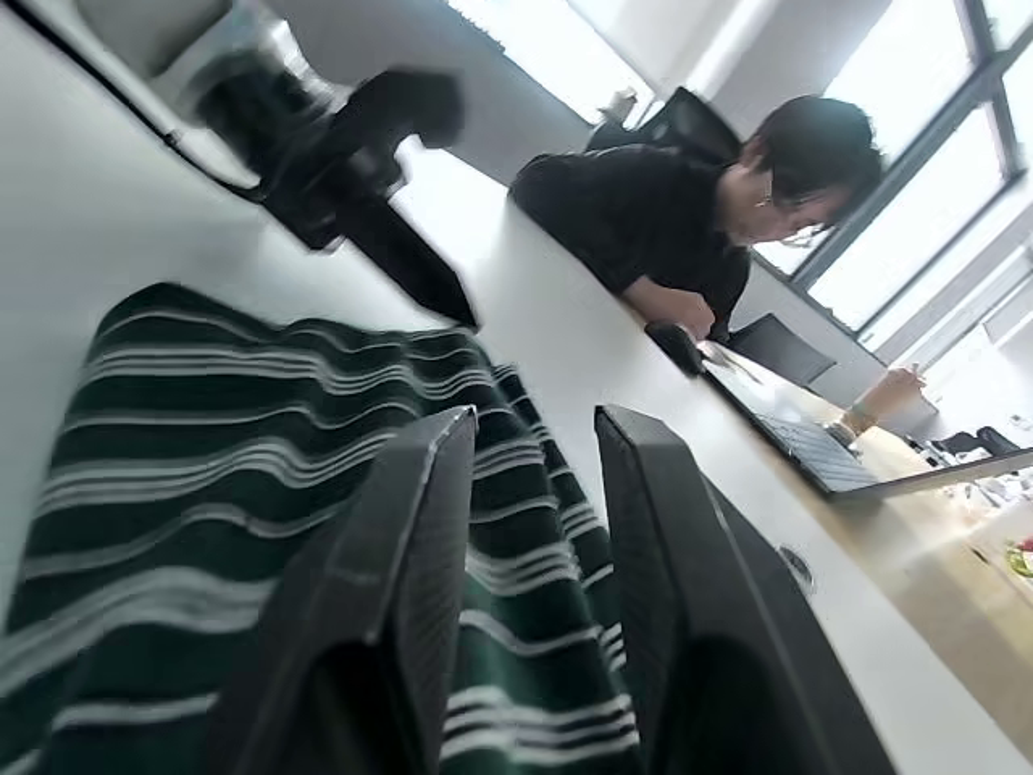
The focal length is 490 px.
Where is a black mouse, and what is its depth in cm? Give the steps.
Location: (672, 338)
Opposite edges: (655, 322), (703, 370)
Size in the image = sqrt((703 - 655)**2 + (370 - 322)**2) = 68 px
Physical size ~ 10.5 cm
Distance from the camera = focal length * physical size / size in the image = 490 * 10.5 / 68 = 75.7 cm
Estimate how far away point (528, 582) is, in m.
0.17
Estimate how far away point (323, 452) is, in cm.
17.2
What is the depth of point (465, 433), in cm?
9.2
